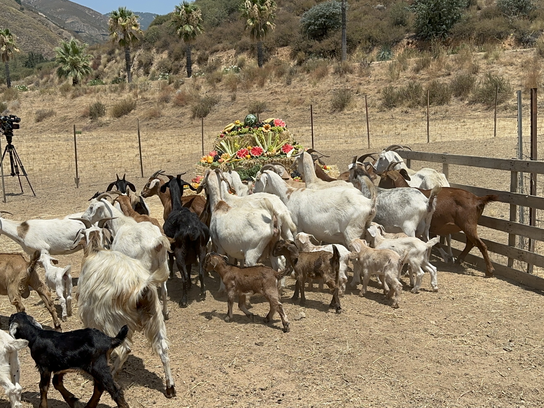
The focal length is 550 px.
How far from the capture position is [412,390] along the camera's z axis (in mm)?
4944

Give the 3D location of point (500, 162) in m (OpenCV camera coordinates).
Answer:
(3.26, -0.59, 7.96)

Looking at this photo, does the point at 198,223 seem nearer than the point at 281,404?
No

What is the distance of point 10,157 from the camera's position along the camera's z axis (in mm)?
15849

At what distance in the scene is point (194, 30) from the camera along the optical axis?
42.5m

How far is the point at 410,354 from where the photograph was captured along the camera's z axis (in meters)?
5.59

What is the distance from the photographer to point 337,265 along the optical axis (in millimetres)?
6577

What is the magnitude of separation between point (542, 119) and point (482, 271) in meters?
14.7

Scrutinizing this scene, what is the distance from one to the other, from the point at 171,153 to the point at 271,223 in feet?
48.0

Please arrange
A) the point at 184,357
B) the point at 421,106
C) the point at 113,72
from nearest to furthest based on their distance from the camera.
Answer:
the point at 184,357 → the point at 421,106 → the point at 113,72

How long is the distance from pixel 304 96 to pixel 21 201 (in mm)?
18936

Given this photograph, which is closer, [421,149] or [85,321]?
[85,321]

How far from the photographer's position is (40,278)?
25.5ft

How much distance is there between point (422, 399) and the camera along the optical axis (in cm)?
481

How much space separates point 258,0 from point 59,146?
63.2ft

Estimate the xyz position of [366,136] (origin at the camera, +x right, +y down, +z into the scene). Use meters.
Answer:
(3.68, -2.66, 21.75)

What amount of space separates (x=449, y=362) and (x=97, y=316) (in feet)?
11.0

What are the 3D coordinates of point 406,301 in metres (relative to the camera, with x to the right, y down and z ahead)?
(1.69, 1.23, 7.01)

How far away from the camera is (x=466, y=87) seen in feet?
84.5

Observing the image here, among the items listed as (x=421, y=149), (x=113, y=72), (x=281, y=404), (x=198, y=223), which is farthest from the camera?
(x=113, y=72)

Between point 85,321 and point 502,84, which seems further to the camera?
point 502,84

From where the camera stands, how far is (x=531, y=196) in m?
7.59

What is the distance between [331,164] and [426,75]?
14364 mm
